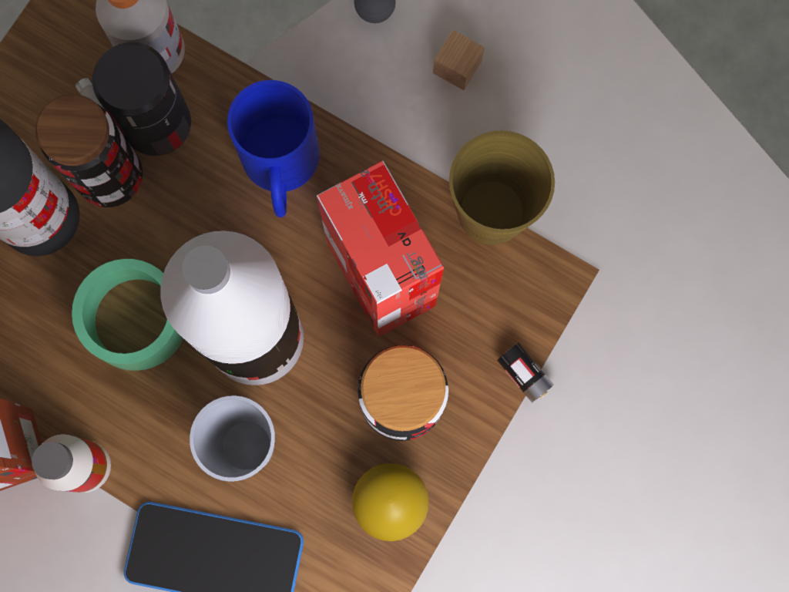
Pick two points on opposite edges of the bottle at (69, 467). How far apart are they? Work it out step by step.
Real size ≈ 4.5 cm
Opposite edges: (66, 491), (75, 437)
Size in the image = √((75 − 66)² + (491 − 437)²) = 55 px
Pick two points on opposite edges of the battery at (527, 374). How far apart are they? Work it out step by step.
Real size ≈ 5.1 cm
Opposite edges: (507, 350), (544, 395)
Size in the image = √((544 − 507)² + (395 − 350)²) = 58 px
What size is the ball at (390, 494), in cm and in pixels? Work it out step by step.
Real size ≈ 6.5 cm
Opposite edges: (390, 463), (390, 540)
Size in the image = 540 − 463 = 77 px
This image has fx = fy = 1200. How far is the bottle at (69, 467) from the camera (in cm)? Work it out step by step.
Distance = focal length × real size ÷ size in the image = 1200 × 4.5 ÷ 55 = 98.2 cm
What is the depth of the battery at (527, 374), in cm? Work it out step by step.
Distance = focal length × real size ÷ size in the image = 1200 × 5.1 ÷ 58 = 105.5 cm
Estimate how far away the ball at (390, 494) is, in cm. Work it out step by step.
Distance = focal length × real size ÷ size in the image = 1200 × 6.5 ÷ 77 = 101.3 cm
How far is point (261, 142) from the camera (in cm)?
112.8
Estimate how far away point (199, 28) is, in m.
2.02
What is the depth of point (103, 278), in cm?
106.7
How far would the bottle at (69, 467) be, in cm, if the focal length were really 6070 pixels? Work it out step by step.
Distance = focal length × real size ÷ size in the image = 6070 × 4.5 ÷ 55 = 496.6 cm
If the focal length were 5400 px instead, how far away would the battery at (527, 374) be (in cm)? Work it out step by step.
Distance = focal length × real size ÷ size in the image = 5400 × 5.1 ÷ 58 = 474.8 cm
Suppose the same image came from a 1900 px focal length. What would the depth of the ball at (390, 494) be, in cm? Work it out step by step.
Distance = focal length × real size ÷ size in the image = 1900 × 6.5 ÷ 77 = 160.4 cm
